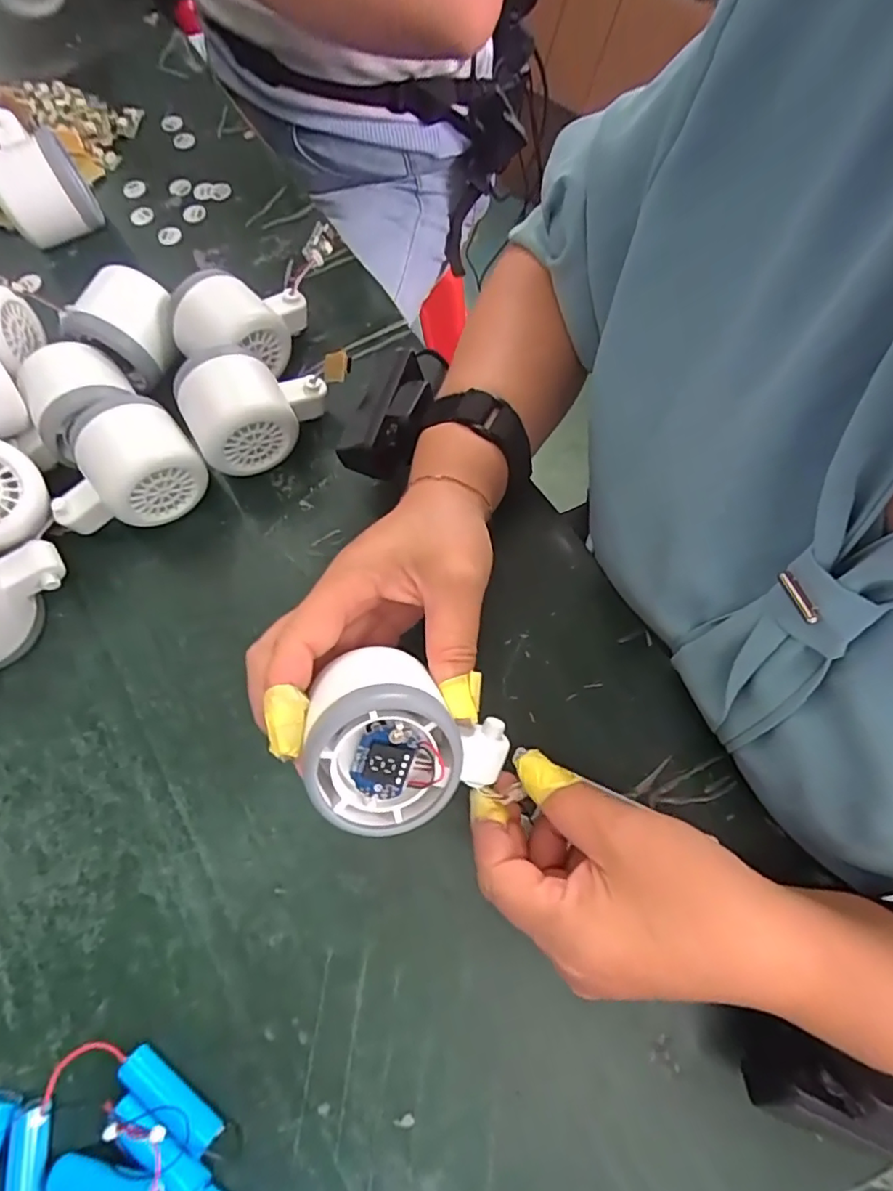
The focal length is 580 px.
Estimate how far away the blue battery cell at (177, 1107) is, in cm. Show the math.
Opposite edges: (127, 1057), (213, 1143)
Real size ≈ 5.3 cm
Size in the image = √((213 - 127)² + (1143 - 1057)²) = 122 px
Depth = focal length × real size / size in the image = 580 × 5.3 / 122 = 25.2 cm
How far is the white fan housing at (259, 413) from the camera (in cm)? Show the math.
Opposite edges: (173, 393), (326, 393)
Real size ≈ 9.4 cm
Size in the image = 326 - 173 = 153 px
Depth = focal length × real size / size in the image = 580 × 9.4 / 153 = 35.6 cm
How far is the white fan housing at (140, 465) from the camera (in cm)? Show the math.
Opposite edges: (54, 500), (202, 500)
Real size ≈ 8.6 cm
Size in the image = 202 - 54 = 148 px
Depth = focal length × real size / size in the image = 580 × 8.6 / 148 = 33.7 cm
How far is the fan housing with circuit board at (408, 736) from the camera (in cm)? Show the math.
Opposite edges: (302, 743), (508, 743)
Real size ≈ 8.4 cm
Size in the image = 508 - 302 = 206 px
Depth = focal length × real size / size in the image = 580 × 8.4 / 206 = 23.7 cm
